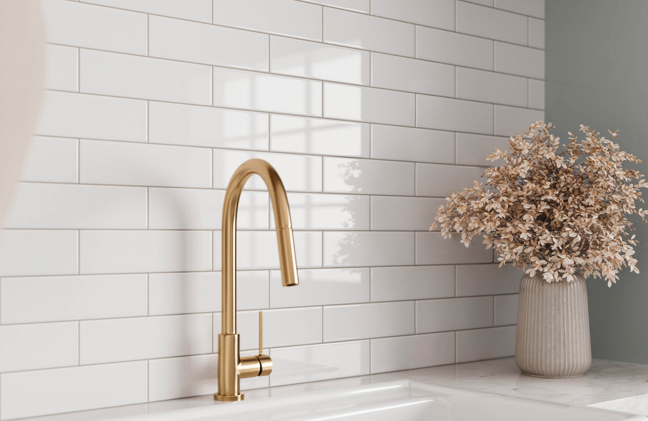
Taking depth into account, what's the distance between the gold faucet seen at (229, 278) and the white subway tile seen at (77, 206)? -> Between the gold faucet seen at (229, 278) and the white subway tile seen at (77, 206), the distance is 0.9 feet.
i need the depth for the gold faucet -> From where the picture was taken, the gold faucet is about 5.3 feet away.
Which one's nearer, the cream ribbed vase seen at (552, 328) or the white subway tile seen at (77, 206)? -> Looking at the cream ribbed vase seen at (552, 328) and the white subway tile seen at (77, 206), what sits nearer the lens is the white subway tile.
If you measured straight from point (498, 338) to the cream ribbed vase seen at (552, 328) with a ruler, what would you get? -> The distance of point (498, 338) from the cream ribbed vase seen at (552, 328) is about 0.9 feet.
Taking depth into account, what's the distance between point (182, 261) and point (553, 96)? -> Between point (182, 261) and point (553, 96), the distance is 3.3 feet.
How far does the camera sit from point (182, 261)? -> The distance between the lens and point (182, 261) is 5.5 feet.
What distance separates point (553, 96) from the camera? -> The range from the camera to point (553, 96) is 7.2 feet.
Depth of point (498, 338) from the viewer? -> The distance between the lens and point (498, 338) is 6.8 feet.
